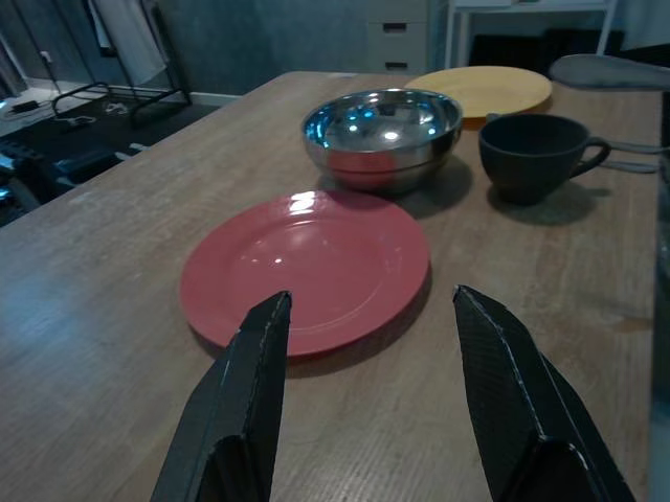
In camera coordinates, the surface at (202, 199) has a depth of 50 cm.
The red plate at (304, 267) is at a depth of 37 cm.
Relative to the camera, the surface at (294, 425) sits at a depth of 26 cm.
The direct distance between the surface at (294, 425) and the red plate at (304, 267) works out to 14 cm.
In this image, the depth of the surface at (289, 250) is roughly 39 cm.
The surface at (391, 280) is at a depth of 34 cm.
Looking through the camera, the surface at (36, 447) is about 27 cm away.
The distance from the surface at (289, 250) to the surface at (391, 280) is 10 cm.
